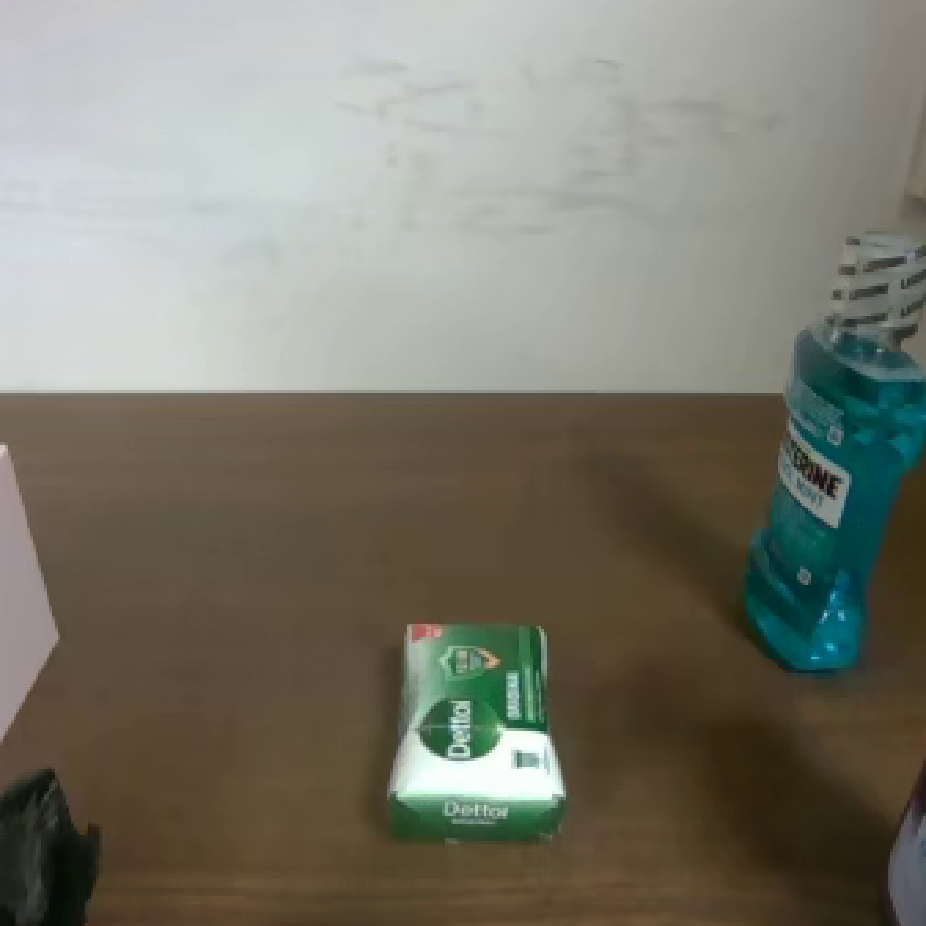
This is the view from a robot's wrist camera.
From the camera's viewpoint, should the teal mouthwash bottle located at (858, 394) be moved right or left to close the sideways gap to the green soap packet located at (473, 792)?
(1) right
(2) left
(2)

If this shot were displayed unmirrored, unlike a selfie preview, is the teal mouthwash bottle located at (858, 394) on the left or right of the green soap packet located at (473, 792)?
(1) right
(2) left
(1)

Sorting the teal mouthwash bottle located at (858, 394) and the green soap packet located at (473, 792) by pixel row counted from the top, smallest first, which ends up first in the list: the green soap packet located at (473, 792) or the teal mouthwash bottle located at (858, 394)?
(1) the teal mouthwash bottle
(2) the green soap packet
(1)

